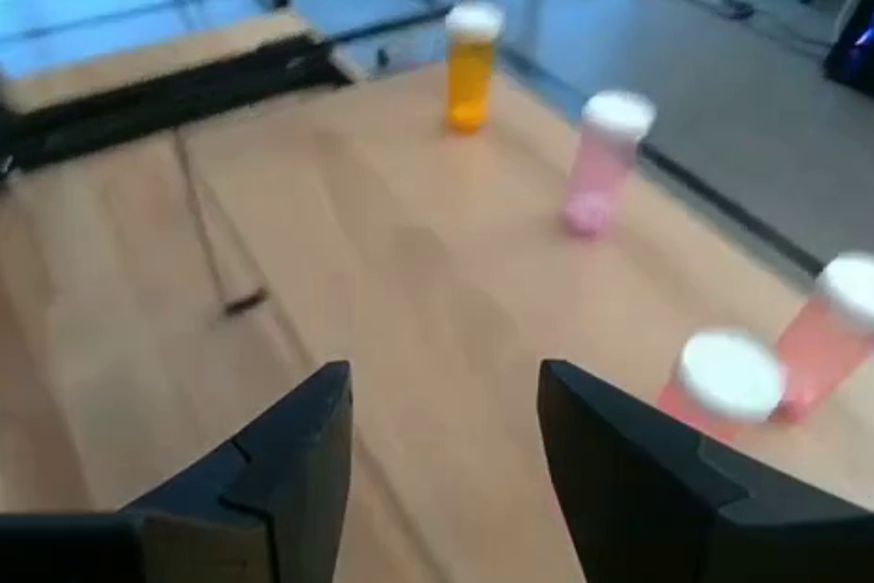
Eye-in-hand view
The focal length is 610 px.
Q: If objects are stored in an array ordered by image column, with index 0 at the left, which gets the last index: the pink bottle at 865,306 or the round white cap at 731,372?
A: the pink bottle
Q: Suppose a toy car drives from the pink bottle at 865,306 straight to the photo's right side. Does it have to cross the middle of the photo?
A: no
Q: Moving sideways at a steady speed, the round white cap at 731,372 would exit the picture quickest by heading which way, left or right?
A: right
